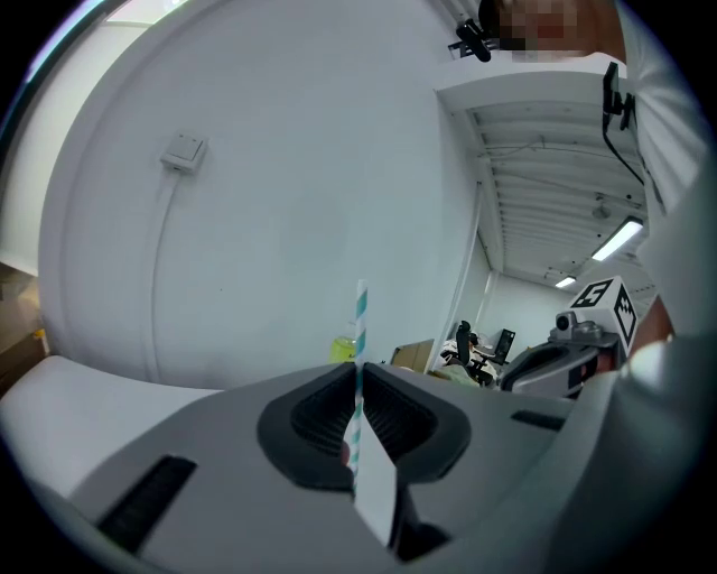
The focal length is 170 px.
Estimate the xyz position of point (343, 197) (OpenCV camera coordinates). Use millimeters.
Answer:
(-47, -273, 490)

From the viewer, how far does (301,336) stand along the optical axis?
0.52 meters

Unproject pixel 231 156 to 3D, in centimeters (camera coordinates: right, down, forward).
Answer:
(-28.2, -28.6, 26.7)

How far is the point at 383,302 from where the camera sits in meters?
0.75

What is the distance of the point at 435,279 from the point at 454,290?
22.37 inches

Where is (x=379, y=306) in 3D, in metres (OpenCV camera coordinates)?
(0.091, 0.094, 0.739)

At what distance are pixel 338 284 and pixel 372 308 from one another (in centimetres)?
21.9

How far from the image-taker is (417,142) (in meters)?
0.65

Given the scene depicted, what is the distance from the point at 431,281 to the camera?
3.480ft

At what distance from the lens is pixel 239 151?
27.4cm

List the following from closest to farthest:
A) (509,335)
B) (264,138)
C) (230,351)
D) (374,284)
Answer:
(264,138), (230,351), (374,284), (509,335)

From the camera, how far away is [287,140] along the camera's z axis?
33.3 centimetres

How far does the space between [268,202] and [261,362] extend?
0.45 meters

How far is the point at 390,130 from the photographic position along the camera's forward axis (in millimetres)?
530

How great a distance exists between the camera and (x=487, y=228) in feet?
7.63

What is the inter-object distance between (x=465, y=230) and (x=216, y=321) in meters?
1.81

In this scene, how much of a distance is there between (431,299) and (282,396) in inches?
47.49

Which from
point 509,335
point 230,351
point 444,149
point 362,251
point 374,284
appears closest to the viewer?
point 230,351

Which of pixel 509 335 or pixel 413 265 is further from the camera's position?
pixel 509 335

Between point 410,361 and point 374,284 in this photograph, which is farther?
point 410,361

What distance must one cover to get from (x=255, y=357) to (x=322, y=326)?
228mm

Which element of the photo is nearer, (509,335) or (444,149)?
(444,149)

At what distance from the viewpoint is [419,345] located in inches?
44.39
